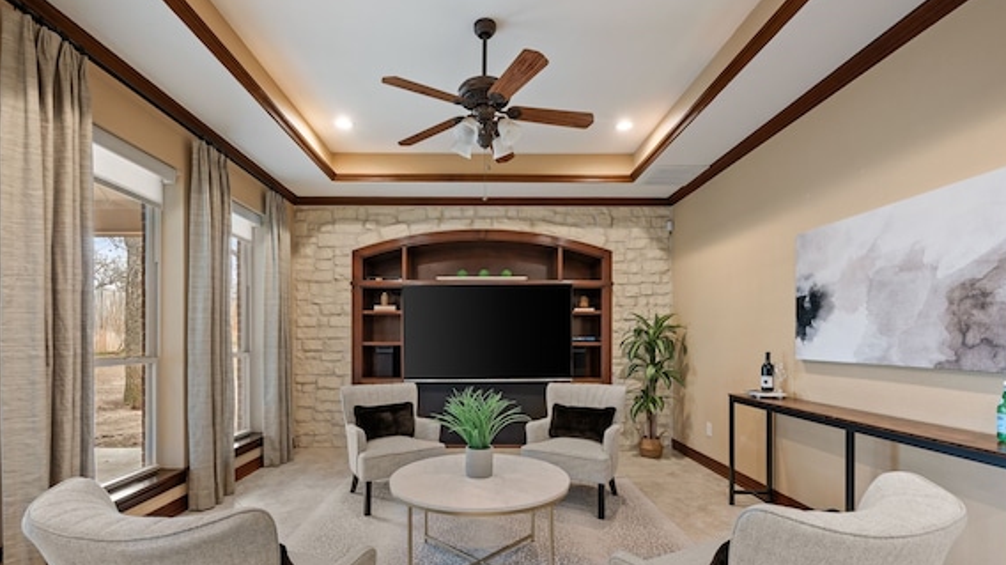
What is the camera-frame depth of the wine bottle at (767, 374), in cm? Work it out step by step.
Edges: (767, 351), (767, 392)
Actual size across the view ≈ 28.0 cm
Size in the image = 392 − 351 = 41 px
Focal length ≈ 500 px
Depth = focal length × actual size ÷ size in the image = 500 × 28.0 ÷ 41 = 341.5 cm
